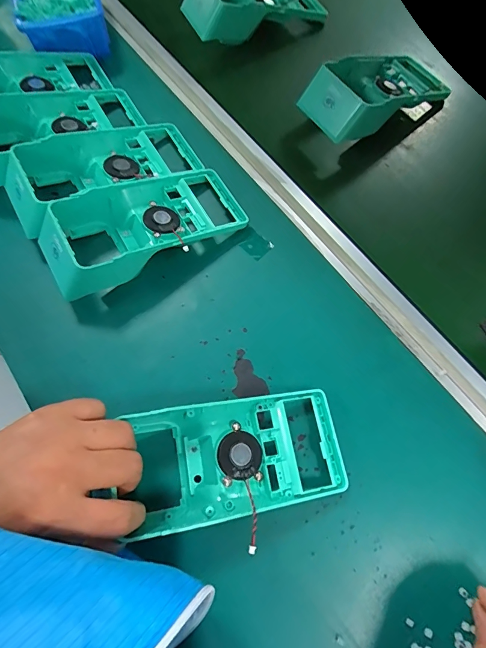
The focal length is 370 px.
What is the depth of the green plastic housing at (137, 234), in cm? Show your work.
Endpoints: (45, 259), (230, 190)
Real span ≈ 18.8 cm
Span in the image = √((230 - 45)² + (259 - 190)²) = 197 px
Distance = focal length · real span / span in the image = 370 · 18.8 / 197 = 35.3 cm
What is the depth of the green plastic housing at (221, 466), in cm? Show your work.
Endpoints: (133, 492), (341, 454)
Real span ≈ 16.0 cm
Span in the image = √((341 - 133)² + (492 - 454)²) = 211 px
Distance = focal length · real span / span in the image = 370 · 16.0 / 211 = 28.1 cm
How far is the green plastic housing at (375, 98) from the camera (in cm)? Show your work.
Endpoints: (308, 118), (420, 64)
Real span ≈ 14.5 cm
Span in the image = √((420 - 308)² + (118 - 64)²) = 124 px
Distance = focal length · real span / span in the image = 370 · 14.5 / 124 = 43.3 cm
